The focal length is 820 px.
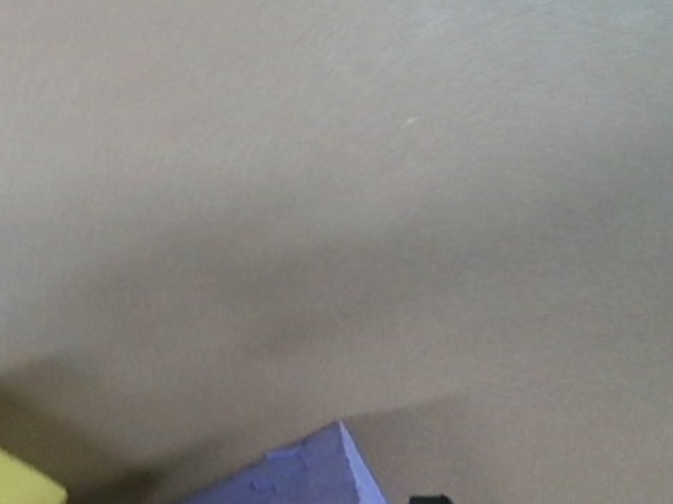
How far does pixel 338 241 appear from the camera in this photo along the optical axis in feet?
0.81

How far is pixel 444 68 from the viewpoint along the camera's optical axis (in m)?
0.24

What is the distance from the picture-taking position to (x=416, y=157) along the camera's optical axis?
0.24 m

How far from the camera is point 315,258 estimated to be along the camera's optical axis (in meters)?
0.25

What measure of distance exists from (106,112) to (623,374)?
0.565ft

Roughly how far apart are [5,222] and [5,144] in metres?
0.02

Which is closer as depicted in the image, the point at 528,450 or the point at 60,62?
the point at 60,62

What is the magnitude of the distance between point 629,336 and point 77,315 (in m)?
0.17

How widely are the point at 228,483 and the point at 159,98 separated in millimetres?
119

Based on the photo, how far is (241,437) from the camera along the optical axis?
0.25m

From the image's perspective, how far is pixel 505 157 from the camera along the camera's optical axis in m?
0.24

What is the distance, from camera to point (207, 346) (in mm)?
248

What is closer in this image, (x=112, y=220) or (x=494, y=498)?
(x=112, y=220)

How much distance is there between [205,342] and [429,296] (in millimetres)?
69

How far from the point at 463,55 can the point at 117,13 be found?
0.332 ft

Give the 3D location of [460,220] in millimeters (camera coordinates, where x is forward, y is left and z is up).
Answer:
(247, -36, 10)

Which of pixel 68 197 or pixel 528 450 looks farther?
pixel 528 450

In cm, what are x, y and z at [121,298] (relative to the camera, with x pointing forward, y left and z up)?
(24.4, 6.6, -1.4)

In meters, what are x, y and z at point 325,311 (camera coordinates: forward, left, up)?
(0.249, 0.004, -0.018)

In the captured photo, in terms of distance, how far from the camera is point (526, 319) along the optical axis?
0.25m

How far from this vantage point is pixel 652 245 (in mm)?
252
